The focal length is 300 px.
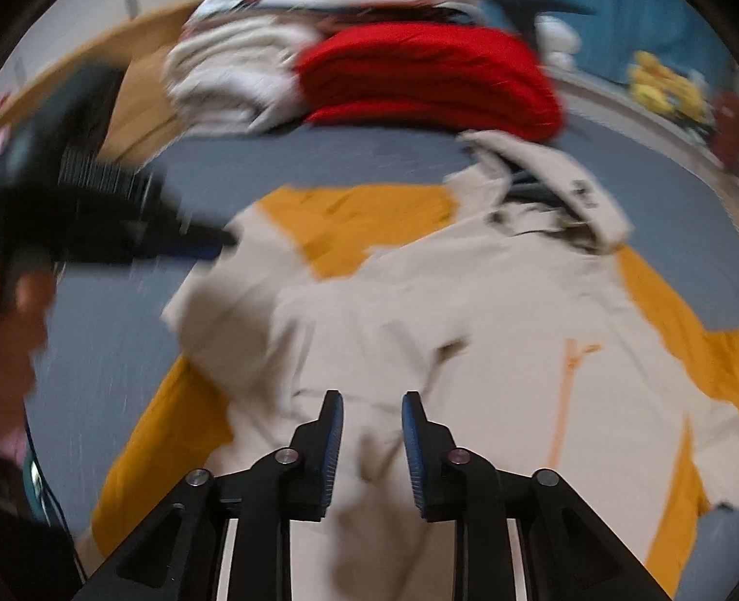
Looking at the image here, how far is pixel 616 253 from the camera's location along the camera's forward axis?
261mm

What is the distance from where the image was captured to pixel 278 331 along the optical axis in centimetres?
26.1

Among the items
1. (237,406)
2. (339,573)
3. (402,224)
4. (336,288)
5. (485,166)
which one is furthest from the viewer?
(485,166)

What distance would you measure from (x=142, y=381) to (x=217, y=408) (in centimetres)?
13.9

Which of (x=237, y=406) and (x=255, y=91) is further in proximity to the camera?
(x=255, y=91)

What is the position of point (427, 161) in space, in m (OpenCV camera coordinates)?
(0.101, -0.244, 0.479)

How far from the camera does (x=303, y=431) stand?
93 millimetres

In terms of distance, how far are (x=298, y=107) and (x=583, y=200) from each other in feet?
2.12

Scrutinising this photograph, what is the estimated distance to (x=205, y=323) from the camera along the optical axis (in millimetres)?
258

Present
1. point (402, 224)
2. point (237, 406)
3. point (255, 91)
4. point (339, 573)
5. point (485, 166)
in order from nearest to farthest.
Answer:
point (339, 573) → point (237, 406) → point (402, 224) → point (485, 166) → point (255, 91)

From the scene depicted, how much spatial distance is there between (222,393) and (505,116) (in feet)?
2.04

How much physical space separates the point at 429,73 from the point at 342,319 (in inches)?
18.99

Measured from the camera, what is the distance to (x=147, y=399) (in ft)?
0.84

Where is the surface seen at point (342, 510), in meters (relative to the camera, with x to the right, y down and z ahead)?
(-0.019, 0.145, 0.171)

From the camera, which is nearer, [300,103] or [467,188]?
[467,188]

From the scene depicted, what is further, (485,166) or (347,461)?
(485,166)

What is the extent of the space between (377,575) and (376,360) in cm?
17.3

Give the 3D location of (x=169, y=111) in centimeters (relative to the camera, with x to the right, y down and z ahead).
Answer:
(-70.7, -69.1, 73.3)

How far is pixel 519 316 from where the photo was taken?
0.842 feet

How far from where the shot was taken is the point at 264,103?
56.4 centimetres

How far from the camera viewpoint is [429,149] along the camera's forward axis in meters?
0.51

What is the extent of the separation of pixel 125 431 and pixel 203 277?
0.674ft

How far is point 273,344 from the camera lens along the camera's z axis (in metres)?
0.26
